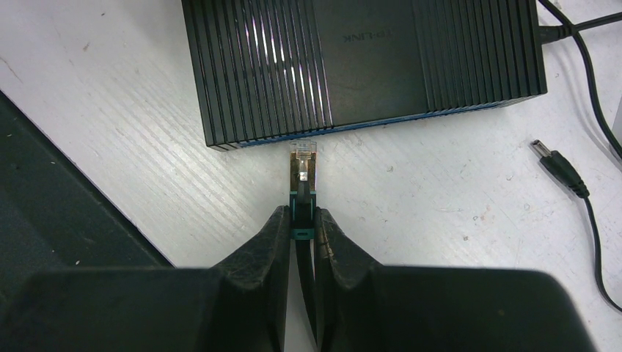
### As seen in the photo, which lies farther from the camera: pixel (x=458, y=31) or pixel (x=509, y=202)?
I think pixel (x=509, y=202).

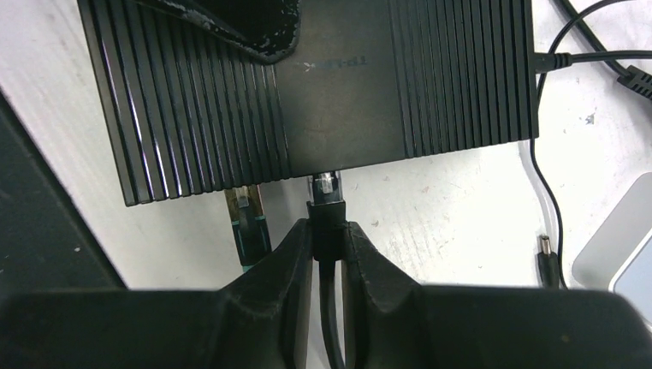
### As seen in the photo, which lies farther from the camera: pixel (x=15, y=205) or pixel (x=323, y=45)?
I think pixel (x=15, y=205).

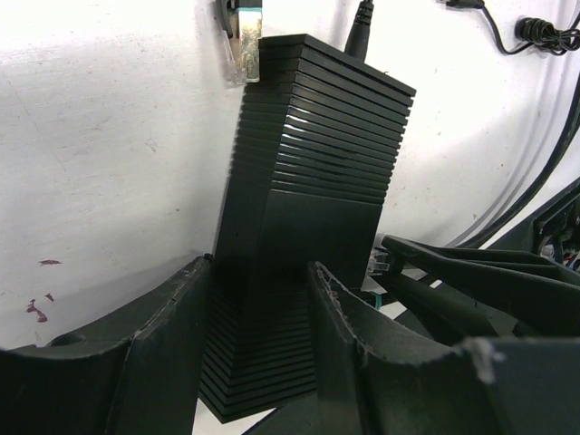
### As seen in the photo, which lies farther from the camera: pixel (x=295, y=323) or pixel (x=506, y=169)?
I think pixel (x=506, y=169).

